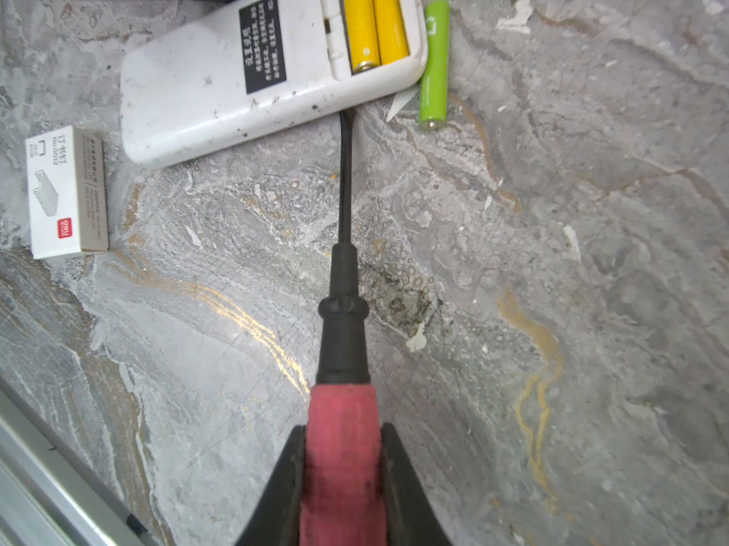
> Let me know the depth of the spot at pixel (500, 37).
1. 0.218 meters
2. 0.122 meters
2
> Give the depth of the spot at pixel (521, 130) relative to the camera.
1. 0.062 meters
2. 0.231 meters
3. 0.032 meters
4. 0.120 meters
4
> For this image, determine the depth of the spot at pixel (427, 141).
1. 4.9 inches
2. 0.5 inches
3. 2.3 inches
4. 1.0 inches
1
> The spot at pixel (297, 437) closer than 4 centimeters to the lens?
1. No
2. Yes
1
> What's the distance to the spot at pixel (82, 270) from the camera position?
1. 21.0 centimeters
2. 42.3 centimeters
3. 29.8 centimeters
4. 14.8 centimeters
4
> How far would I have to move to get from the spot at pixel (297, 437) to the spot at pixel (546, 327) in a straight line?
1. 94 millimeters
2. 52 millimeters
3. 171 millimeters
1
